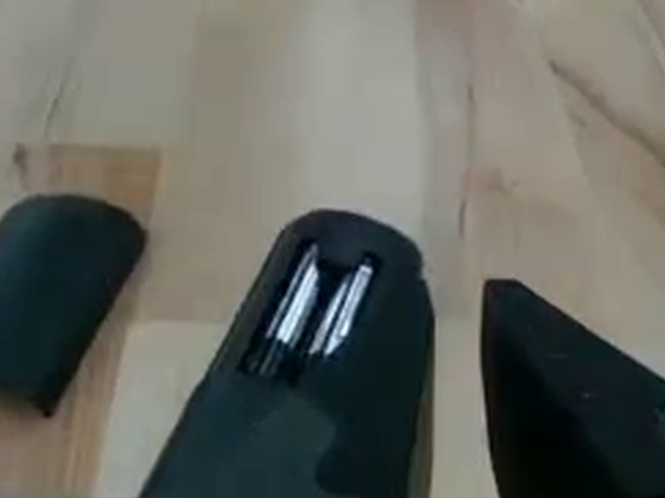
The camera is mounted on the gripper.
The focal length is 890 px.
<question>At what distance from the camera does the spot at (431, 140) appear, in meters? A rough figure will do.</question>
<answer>approximately 0.30 m</answer>
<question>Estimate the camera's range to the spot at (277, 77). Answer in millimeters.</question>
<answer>approximately 324 mm</answer>
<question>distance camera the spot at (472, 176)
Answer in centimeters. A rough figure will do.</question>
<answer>approximately 29 cm</answer>
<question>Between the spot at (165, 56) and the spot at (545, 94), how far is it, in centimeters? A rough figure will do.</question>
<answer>approximately 14 cm</answer>
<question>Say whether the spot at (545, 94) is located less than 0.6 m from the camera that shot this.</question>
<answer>yes</answer>
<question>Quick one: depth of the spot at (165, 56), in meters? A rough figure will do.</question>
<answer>approximately 0.33 m</answer>
